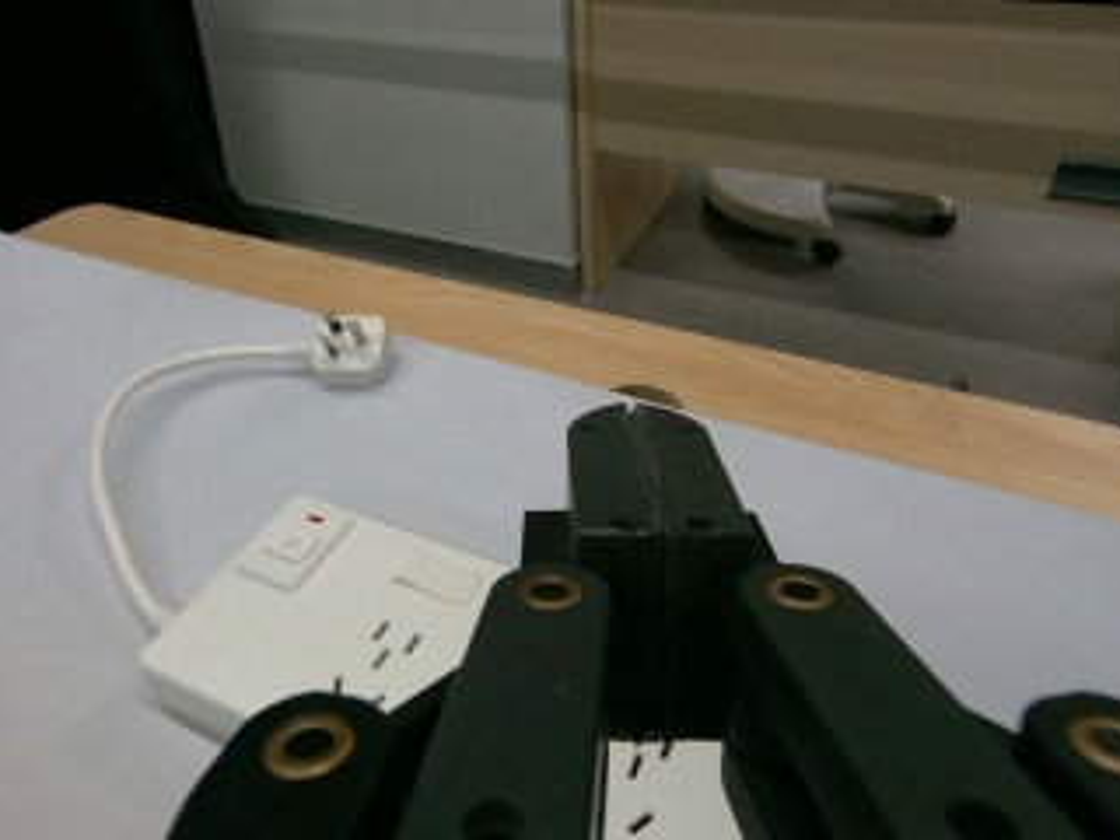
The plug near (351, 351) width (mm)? I'd estimate 41 millimetres.
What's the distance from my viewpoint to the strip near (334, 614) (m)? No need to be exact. I'd say 0.26 metres.
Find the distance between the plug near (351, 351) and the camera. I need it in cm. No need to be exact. That's 39 centimetres.
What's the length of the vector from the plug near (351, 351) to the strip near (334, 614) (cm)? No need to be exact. It's about 17 centimetres.
